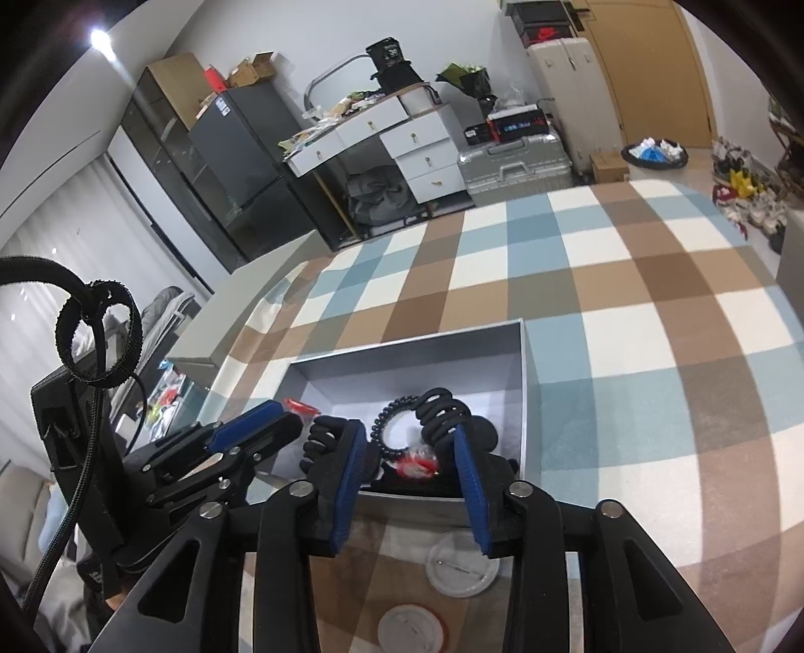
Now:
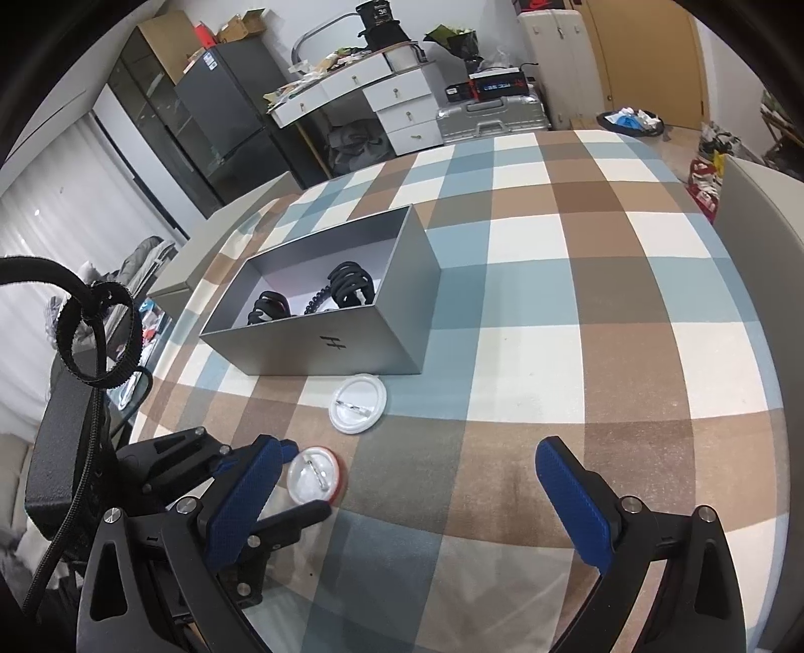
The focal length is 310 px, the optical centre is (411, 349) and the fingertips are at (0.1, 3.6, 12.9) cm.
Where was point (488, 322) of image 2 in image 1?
[606, 460]
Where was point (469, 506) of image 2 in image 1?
out of view
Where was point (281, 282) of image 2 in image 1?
[335, 390]
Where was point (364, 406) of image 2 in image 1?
[471, 568]
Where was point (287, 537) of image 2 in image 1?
out of view
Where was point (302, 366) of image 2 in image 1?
[380, 509]
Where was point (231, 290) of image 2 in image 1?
[275, 400]
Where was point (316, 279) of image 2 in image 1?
[381, 391]
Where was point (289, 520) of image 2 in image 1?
out of view
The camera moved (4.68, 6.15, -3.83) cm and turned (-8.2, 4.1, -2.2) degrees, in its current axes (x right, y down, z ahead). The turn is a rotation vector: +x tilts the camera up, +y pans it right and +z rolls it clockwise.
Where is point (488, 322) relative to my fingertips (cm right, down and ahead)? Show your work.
Match in image 1: (606, 460)
Lens distortion: too large to triangulate
Depth ≈ 19.1 cm
Right of the camera ≈ 4.9 cm
Down from the camera ≈ -1.7 cm
From the fingertips = (right, down, depth) − fingertips = (4.9, -1.7, 19.1) − (0.1, 3.6, 12.9) = (4.8, -5.3, 6.2) cm
Between the fingers? no
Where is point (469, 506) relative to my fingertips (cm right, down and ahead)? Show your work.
Match in image 1: out of view, so can't triangulate
Depth ≈ 13.3 cm
Right of the camera ≈ 2.8 cm
Down from the camera ≈ 7.5 cm
From the fingertips = (right, down, depth) − fingertips = (2.8, 7.5, 13.3) − (0.1, 3.6, 12.9) = (2.7, 3.9, 0.4) cm
Between the fingers? no
